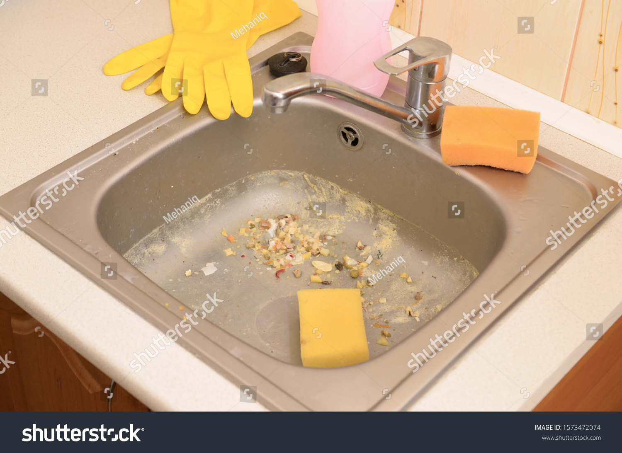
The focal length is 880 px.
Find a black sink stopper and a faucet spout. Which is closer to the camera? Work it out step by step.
Black sink stopper: at (287, 63), depth ≈ 97.1 cm
Faucet spout: at (334, 89), depth ≈ 85.5 cm
Depths: 85.5 < 97.1
Closer to the camera: faucet spout
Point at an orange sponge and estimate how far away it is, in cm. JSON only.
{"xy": [490, 136], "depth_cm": 84.0}
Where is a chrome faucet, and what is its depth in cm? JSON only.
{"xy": [416, 88], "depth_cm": 85.9}
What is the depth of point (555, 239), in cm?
79.2
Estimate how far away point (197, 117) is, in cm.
92.3
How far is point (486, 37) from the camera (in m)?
0.938
